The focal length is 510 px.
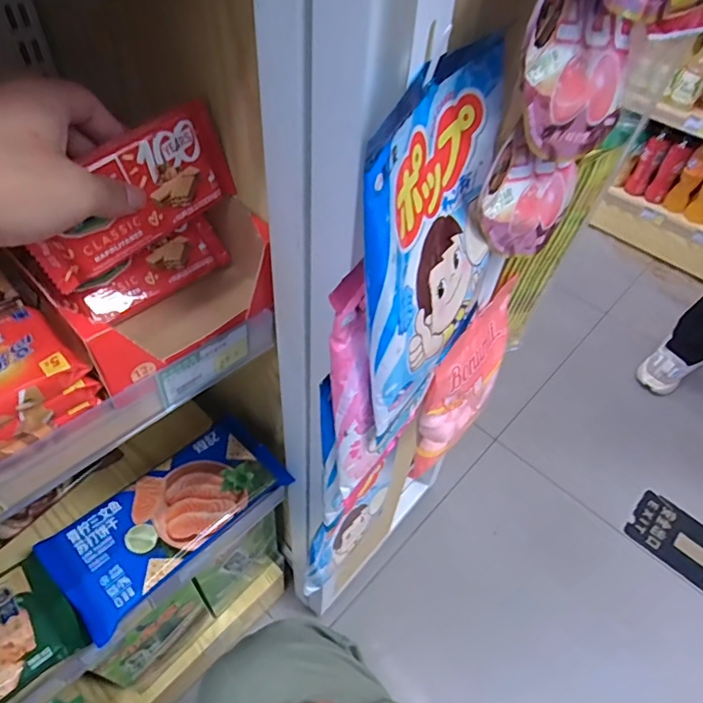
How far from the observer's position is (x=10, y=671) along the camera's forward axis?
40.3 centimetres

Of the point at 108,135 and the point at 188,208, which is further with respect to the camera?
the point at 188,208

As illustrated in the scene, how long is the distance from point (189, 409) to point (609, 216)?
1.683m

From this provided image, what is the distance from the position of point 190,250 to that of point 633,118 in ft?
1.163

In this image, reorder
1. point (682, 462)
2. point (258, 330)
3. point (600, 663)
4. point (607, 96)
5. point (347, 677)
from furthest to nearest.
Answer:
point (682, 462) > point (600, 663) > point (347, 677) > point (258, 330) > point (607, 96)

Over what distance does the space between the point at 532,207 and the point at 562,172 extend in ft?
0.139

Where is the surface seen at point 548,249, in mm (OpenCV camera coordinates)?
(175, -91, 453)

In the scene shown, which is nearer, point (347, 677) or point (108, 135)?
point (108, 135)

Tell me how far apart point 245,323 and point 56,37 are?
1.015 ft

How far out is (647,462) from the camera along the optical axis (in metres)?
1.338

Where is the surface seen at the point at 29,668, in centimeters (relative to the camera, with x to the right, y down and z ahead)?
(-25.7, 25.3, 40.5)

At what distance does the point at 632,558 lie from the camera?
40.96 inches

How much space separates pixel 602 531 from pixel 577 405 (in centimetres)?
43.2

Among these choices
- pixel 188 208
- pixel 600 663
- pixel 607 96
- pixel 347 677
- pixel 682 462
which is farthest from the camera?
pixel 682 462

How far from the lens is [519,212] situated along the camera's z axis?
312 mm

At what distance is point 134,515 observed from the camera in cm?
48.5

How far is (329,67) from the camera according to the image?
21.2 centimetres

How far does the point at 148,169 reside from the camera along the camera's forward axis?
0.983 ft

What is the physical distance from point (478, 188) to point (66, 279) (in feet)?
0.806

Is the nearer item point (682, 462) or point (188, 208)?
point (188, 208)

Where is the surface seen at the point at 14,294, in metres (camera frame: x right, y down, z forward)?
(-0.194, -0.033, 0.292)

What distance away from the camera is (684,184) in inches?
64.41

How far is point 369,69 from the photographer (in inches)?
7.91
